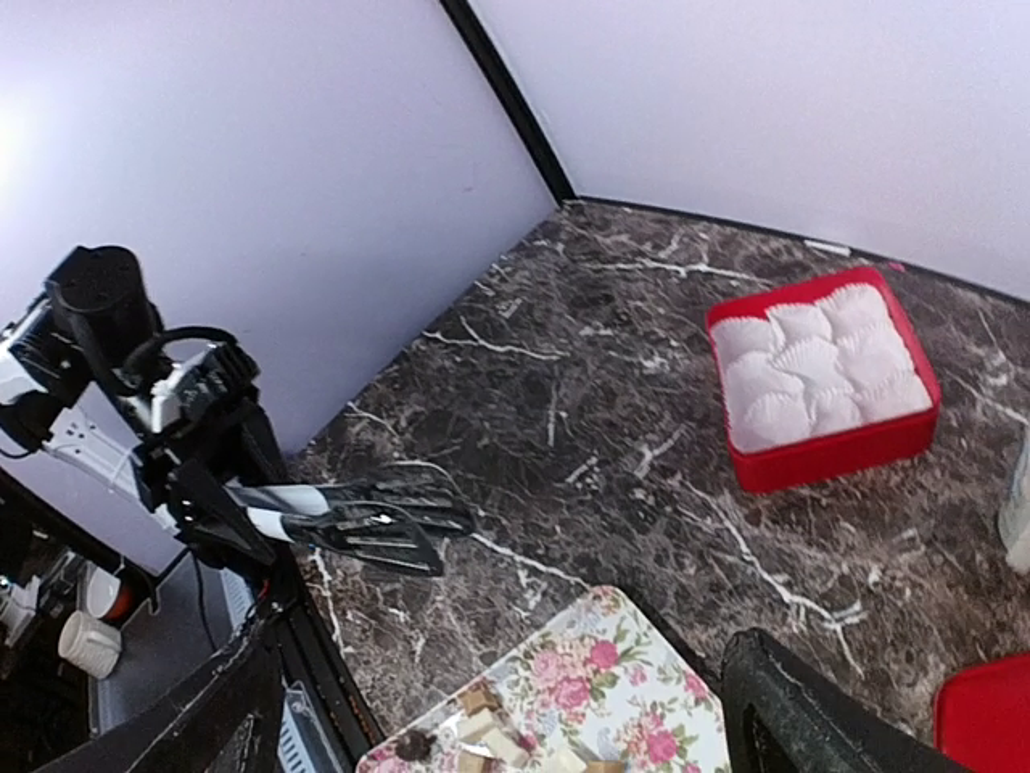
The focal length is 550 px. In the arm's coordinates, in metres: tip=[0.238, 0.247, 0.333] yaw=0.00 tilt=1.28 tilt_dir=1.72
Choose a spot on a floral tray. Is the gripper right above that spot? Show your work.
Floral tray: at (596, 683)
Spot straight below the gripper: (720, 766)
Offset right in the picture ≈ -0.087 m
Offset up in the picture ≈ 0.083 m
Picture right, in the arm's axes = (cos(yaw), sin(yaw)) = (cos(0.00), sin(0.00)) = (1.000, 0.000)
Picture up, in the arm's axes = (-sin(yaw), cos(yaw)) = (0.000, 1.000)
Move = offset right × picture right + offset up × picture up = -0.087 × (1.000, 0.000) + 0.083 × (0.000, 1.000) = (-0.087, 0.083) m
Target = tip + move = (0.238, 0.247) + (-0.087, 0.083) = (0.151, 0.330) m
Length of the move = √((-0.087)² + 0.083²) = 0.120 m
Lined up (within 0.02 m)? 0.120 ≥ 0.02, so no
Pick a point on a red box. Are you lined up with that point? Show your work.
Red box: at (824, 458)
Spot straight below the gripper: (720, 766)
Offset right in the picture ≈ 0.132 m
Offset up in the picture ≈ 0.202 m
Picture right, in the arm's axes = (cos(yaw), sin(yaw)) = (cos(0.00), sin(0.00)) = (1.000, 0.000)
Picture up, in the arm's axes = (-sin(yaw), cos(yaw)) = (0.000, 1.000)
Move = offset right × picture right + offset up × picture up = 0.132 × (1.000, 0.000) + 0.202 × (0.000, 1.000) = (0.132, 0.202) m
Target = tip + move = (0.238, 0.247) + (0.132, 0.202) = (0.370, 0.449) m
Length of the move = √(0.132² + 0.202²) = 0.241 m
Lined up (within 0.02 m)? 0.241 ≥ 0.02, so no
